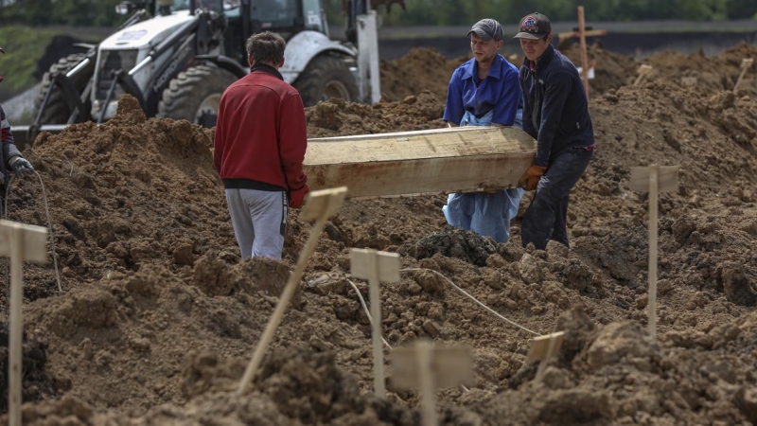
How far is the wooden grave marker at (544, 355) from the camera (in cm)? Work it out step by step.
Opposite edges: (555, 331), (534, 381)
Actual size across the line of sight ~ 22.8 cm
Size in the image = sqrt((555 - 534)**2 + (381 - 331)**2) = 54 px
Focal length ~ 2340 px
Depth = focal length * actual size / size in the image = 2340 * 22.8 / 54 = 988.0 cm
